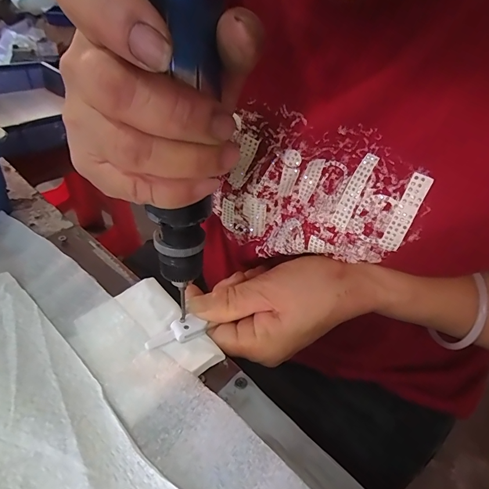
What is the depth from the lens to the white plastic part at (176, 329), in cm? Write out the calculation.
Opposite edges: (146, 348), (206, 321)
True span parallel to the image plane ≈ 4.3 cm
Span in the image = √((206 - 146)² + (348 - 321)²) = 66 px
Focal length ≈ 350 px
Depth = focal length · true span / span in the image = 350 · 4.3 / 66 = 22.8 cm
